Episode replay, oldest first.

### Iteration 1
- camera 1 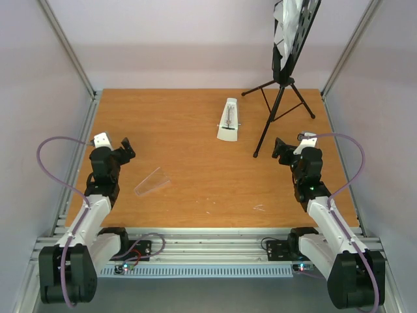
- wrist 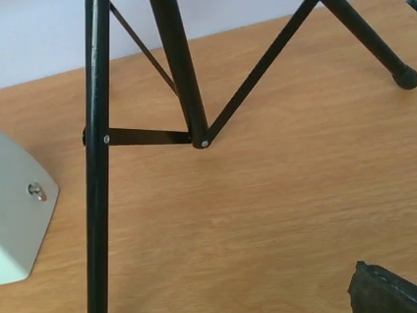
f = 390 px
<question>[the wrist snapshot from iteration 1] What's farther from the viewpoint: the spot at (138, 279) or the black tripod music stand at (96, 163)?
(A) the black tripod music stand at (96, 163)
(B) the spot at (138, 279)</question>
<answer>(B)</answer>

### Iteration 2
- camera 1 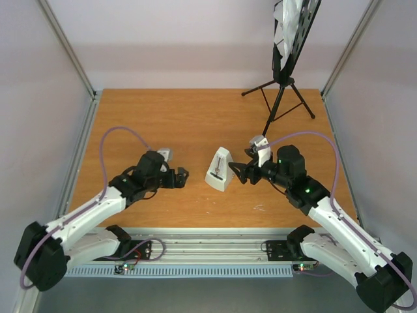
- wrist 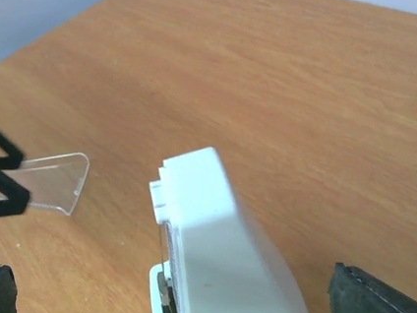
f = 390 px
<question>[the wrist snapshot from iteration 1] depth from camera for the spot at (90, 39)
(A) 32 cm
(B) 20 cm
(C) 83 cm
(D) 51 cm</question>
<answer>(B)</answer>
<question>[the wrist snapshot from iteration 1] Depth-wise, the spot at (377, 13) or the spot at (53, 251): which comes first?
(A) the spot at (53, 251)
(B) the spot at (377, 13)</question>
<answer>(A)</answer>
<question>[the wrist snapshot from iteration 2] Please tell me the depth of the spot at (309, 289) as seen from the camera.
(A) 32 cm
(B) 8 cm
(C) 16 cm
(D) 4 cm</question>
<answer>(A)</answer>
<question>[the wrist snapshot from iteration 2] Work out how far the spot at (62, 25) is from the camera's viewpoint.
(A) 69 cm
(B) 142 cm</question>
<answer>(A)</answer>
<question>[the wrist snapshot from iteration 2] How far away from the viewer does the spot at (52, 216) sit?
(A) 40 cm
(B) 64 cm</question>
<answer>(A)</answer>
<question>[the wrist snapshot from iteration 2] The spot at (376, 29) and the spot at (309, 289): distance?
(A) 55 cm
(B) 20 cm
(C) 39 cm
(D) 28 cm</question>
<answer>(C)</answer>
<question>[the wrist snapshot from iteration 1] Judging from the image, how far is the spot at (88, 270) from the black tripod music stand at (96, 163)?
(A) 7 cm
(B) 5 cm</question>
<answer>(A)</answer>
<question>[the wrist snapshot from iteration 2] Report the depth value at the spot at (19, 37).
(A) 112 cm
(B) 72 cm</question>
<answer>(B)</answer>
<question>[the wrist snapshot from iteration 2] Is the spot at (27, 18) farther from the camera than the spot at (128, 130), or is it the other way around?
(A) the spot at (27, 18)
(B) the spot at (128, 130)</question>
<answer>(A)</answer>
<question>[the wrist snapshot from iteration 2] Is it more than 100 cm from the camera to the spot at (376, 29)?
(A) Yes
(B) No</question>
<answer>(B)</answer>
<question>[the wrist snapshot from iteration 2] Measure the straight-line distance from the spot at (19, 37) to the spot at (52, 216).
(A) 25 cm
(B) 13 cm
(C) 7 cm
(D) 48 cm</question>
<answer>(D)</answer>
